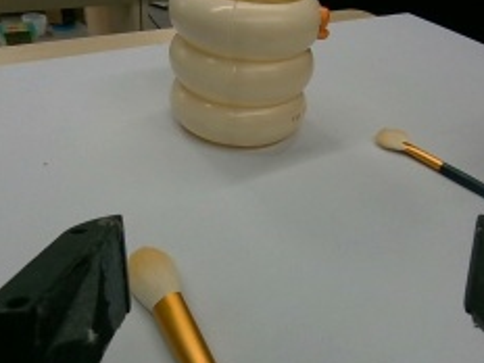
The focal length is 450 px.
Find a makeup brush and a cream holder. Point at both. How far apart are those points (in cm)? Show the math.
Makeup brush: at (393, 140), depth ≈ 35.1 cm
Cream holder: at (249, 19), depth ≈ 26.8 cm
Difference in the image plane ≈ 12.4 cm
Depth difference = 35.1 − 26.8 = 8.3 cm
Total distance = √(difference in the image plane² + depth difference²) = √(12.4² + 8.3²) = 14.9 cm
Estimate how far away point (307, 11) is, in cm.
28.6
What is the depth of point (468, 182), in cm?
32.3
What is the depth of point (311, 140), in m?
0.350
